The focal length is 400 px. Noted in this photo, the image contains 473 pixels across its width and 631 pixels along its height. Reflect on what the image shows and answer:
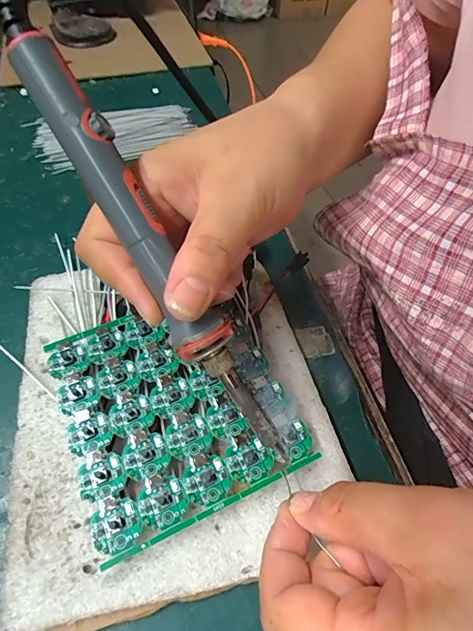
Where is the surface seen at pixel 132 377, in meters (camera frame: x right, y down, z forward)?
(-0.055, 0.033, 0.215)

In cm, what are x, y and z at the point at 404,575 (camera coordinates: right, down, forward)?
(5.2, 8.0, 12.5)

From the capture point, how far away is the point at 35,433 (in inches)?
8.40

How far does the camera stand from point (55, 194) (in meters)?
0.35

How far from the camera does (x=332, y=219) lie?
26.8 centimetres

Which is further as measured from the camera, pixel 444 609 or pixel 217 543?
pixel 217 543

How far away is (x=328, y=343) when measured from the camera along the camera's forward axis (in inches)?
10.21

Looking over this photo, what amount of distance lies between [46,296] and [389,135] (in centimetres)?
23.7

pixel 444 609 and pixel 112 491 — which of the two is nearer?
pixel 444 609

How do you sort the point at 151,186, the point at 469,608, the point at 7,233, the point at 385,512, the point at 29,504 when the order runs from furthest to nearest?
the point at 7,233
the point at 29,504
the point at 151,186
the point at 385,512
the point at 469,608

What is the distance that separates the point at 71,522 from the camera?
186 mm

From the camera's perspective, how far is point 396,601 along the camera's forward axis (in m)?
0.12

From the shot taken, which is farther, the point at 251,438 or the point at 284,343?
the point at 284,343

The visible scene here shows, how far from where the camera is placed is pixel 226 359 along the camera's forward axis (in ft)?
0.57

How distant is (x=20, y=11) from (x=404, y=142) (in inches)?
7.58

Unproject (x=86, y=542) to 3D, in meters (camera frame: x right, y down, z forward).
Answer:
(-0.067, 0.101, 0.181)

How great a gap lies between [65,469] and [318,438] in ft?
0.42

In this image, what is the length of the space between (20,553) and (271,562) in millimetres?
112

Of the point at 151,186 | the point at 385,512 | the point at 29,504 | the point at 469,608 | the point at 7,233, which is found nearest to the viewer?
the point at 469,608

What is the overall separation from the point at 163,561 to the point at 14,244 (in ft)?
0.84

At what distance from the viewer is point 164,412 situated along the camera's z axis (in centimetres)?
20.4

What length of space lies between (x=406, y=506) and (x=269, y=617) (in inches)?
2.32

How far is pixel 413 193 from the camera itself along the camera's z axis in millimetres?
214
